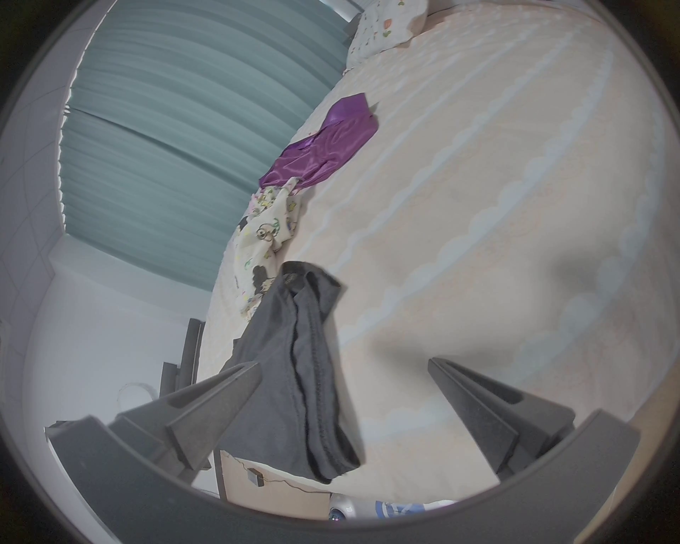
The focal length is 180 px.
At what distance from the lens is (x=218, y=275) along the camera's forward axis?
1167mm

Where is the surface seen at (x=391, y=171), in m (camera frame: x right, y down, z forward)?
(0.056, -0.109, 0.180)

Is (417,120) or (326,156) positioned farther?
(326,156)

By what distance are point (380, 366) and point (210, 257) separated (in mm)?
2371

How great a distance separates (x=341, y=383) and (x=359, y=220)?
15.7cm

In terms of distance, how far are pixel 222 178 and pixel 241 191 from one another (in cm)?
21.3

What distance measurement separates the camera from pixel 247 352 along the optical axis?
232 millimetres

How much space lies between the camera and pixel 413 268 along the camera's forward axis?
127mm

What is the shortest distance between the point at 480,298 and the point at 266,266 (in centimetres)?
29.2

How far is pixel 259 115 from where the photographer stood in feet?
3.46

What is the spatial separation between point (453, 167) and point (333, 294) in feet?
0.51

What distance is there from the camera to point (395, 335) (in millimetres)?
119

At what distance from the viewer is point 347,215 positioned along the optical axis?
212mm

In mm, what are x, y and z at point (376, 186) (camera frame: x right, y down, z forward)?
(40, -94, 190)

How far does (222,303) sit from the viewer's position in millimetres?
680

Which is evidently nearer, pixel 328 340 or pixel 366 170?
pixel 328 340

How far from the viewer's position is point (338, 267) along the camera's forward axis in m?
0.19

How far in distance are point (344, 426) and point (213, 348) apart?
2.297ft

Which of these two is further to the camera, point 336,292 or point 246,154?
point 246,154

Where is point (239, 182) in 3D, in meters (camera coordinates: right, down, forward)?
(-0.882, -0.794, 1.398)

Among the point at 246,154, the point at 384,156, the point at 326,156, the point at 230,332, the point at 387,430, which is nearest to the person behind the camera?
the point at 387,430

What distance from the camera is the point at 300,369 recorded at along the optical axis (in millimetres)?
157

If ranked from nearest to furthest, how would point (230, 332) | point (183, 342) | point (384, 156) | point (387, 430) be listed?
point (387, 430)
point (384, 156)
point (230, 332)
point (183, 342)
